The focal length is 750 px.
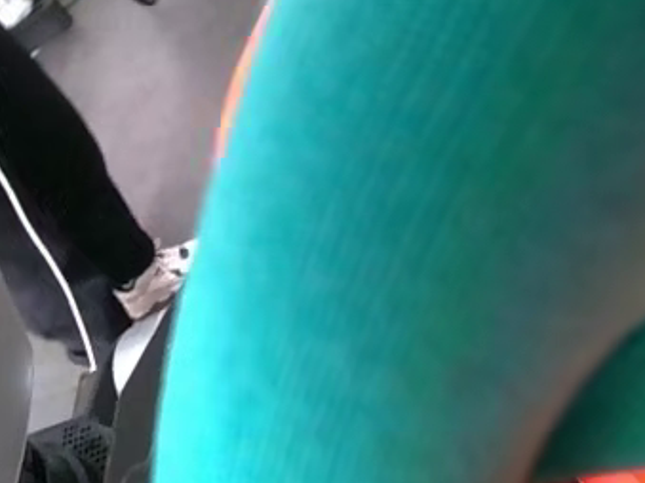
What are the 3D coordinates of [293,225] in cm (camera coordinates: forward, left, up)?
(5.2, 0.2, 0.1)

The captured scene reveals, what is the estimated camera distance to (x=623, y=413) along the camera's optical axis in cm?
6.7

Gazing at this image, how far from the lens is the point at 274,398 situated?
5.5 cm

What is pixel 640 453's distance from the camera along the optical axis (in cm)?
6.7

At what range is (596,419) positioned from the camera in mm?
67

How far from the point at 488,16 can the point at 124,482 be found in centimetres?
5.0

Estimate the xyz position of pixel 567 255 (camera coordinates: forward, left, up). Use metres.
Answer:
(0.055, -0.017, -0.001)

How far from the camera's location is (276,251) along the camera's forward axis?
0.053 m

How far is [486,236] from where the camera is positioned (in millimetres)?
52

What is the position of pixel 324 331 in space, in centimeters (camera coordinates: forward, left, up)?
(5.3, 0.0, -0.6)

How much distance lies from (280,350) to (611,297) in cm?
2.5

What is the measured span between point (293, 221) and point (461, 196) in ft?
0.037

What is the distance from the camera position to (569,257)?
55 millimetres

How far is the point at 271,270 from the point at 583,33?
0.026 metres

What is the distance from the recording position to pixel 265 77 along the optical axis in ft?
0.170

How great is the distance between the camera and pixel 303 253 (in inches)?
2.07

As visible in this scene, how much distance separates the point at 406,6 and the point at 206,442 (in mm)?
34
